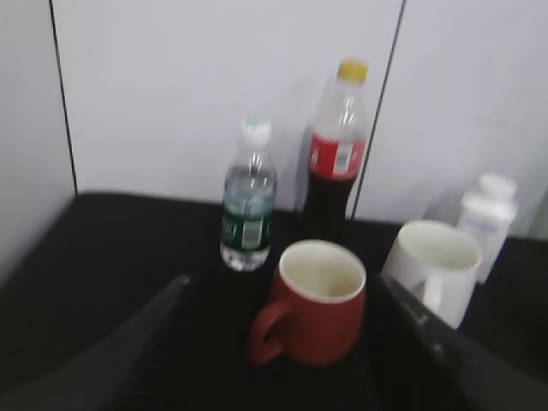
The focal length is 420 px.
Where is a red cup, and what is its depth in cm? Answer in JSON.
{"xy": [309, 323], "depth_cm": 35.2}
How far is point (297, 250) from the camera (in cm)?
41.6
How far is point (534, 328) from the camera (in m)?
0.437
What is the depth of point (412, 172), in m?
0.579
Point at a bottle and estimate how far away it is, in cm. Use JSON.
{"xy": [250, 181], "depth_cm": 43.8}
